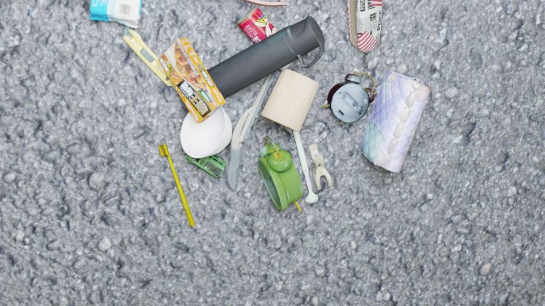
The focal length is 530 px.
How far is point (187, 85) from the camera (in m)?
1.01
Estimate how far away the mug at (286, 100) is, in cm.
106.1
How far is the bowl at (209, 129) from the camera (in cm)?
106.8
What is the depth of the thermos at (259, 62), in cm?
101.2
